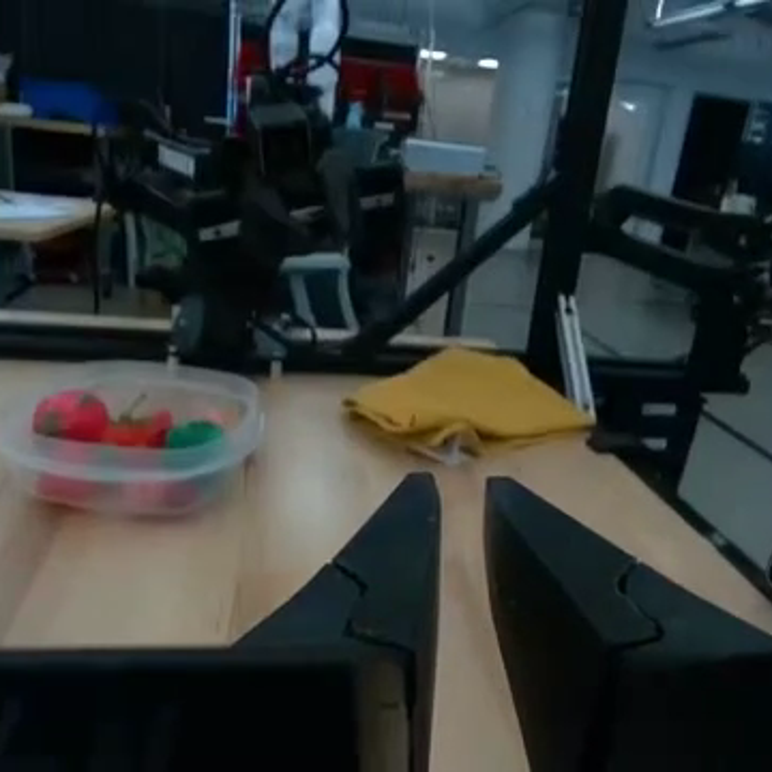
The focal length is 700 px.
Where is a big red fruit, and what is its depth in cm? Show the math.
Position in the image: (71, 414)
Endpoints: (35, 416), (110, 416)
Size in the image = 110 - 35 = 75 px
True size ≈ 5.1 cm
Distance from the camera = focal length × true size / size in the image = 700 × 5.1 / 75 = 47.6 cm
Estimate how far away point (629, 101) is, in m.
4.63
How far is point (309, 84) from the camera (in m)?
0.61
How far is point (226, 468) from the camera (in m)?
0.47
